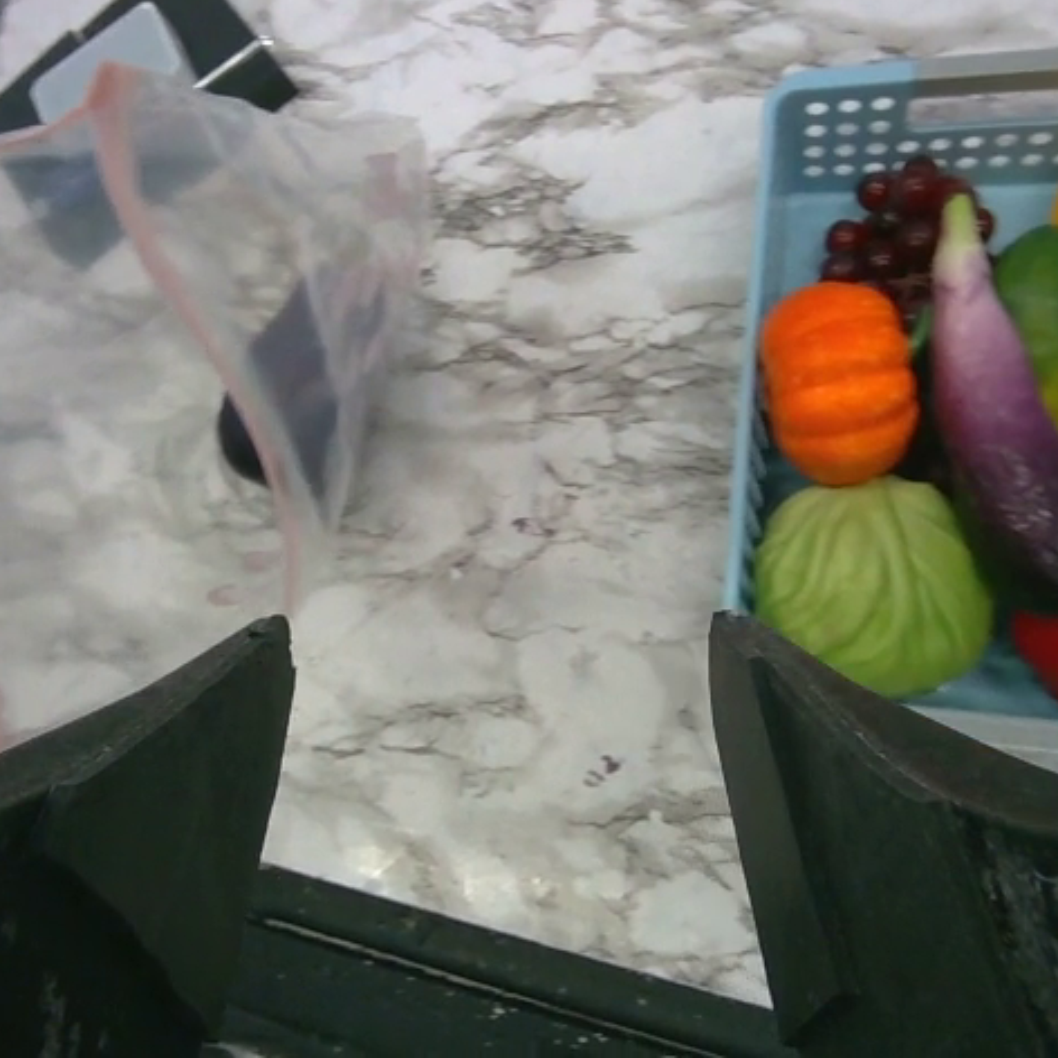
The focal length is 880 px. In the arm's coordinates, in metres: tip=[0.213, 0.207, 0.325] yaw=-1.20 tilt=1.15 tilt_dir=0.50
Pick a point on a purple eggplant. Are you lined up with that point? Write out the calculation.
Purple eggplant: pixel (1027, 507)
Going straight down, the gripper lands at: (698, 720)
Gap right in the image ≈ 0.136 m
Gap up in the image ≈ 0.069 m
Image right, in the arm's axes = (cos(yaw), sin(yaw)) = (cos(-1.20), sin(-1.20)) = (0.362, -0.932)
Image up, in the arm's axes = (-sin(yaw), cos(yaw)) = (0.932, 0.362)
Move = gap right · image right + gap up · image up = 0.136 · (0.362, -0.932) + 0.069 · (0.932, 0.362) = (0.114, -0.102) m
Goal = tip + move = (0.213, 0.207) + (0.114, -0.102) = (0.327, 0.105) m
Length of the move = √(0.114² + (-0.102)²) = 0.153 m
Lined up (within 0.02 m)? 0.153 ≥ 0.02, so no
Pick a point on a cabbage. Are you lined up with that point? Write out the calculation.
Cabbage: pixel (868, 577)
Going straight down, the gripper lands at: (698, 720)
Gap right in the image ≈ 0.079 m
Gap up in the image ≈ 0.049 m
Image right, in the arm's axes = (cos(yaw), sin(yaw)) = (cos(-1.20), sin(-1.20)) = (0.362, -0.932)
Image up, in the arm's axes = (-sin(yaw), cos(yaw)) = (0.932, 0.362)
Move = gap right · image right + gap up · image up = 0.079 · (0.362, -0.932) + 0.049 · (0.932, 0.362) = (0.074, -0.056) m
Goal = tip + move = (0.213, 0.207) + (0.074, -0.056) = (0.287, 0.151) m
Length of the move = √(0.074² + (-0.056)²) = 0.093 m
Lined up (within 0.02 m)? 0.093 ≥ 0.02, so no
